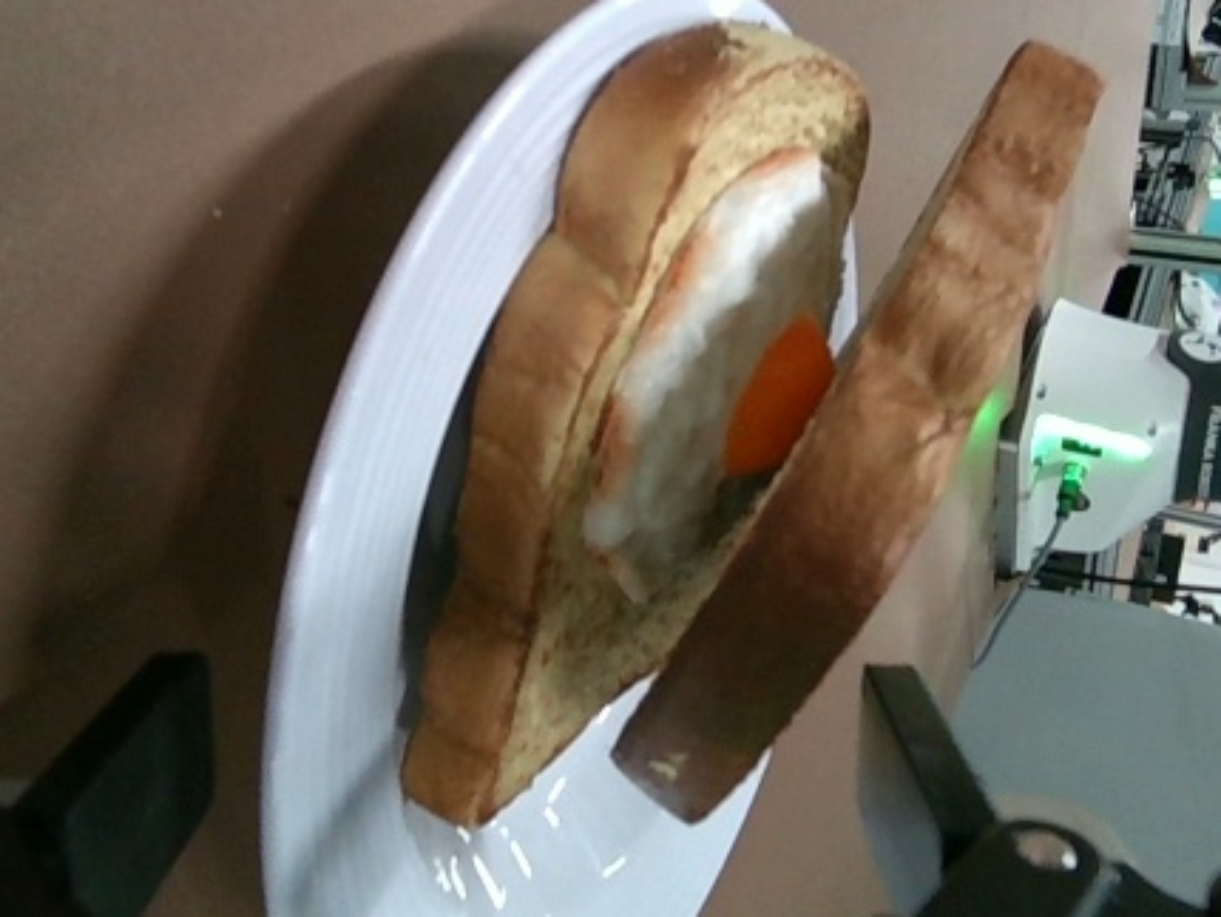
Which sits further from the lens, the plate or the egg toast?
The egg toast.

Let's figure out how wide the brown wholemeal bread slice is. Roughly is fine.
19 millimeters.

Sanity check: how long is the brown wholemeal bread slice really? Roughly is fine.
156 millimeters.

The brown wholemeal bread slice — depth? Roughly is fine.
151 millimeters.

